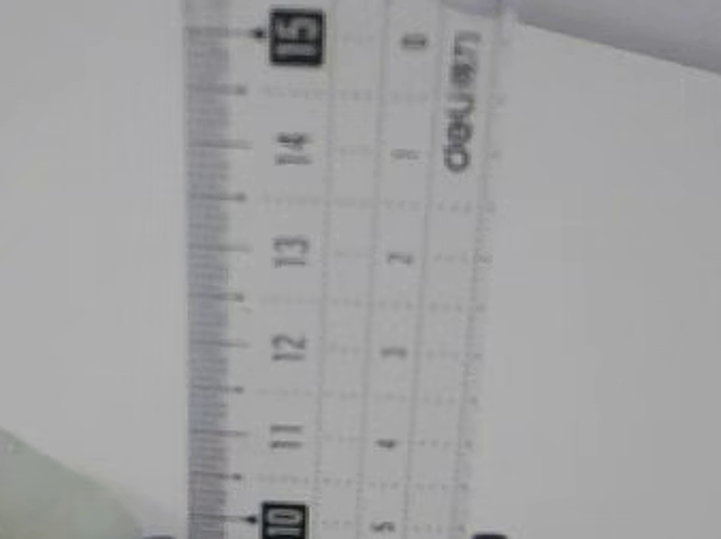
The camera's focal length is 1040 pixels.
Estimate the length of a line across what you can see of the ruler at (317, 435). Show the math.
Actual size ~ 2.9 cm
Edges: (190, 435), (472, 435)
Size in pixels = 472 - 190 = 282 px
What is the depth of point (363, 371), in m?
0.10
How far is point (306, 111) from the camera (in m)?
0.09
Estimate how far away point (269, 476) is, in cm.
10.7
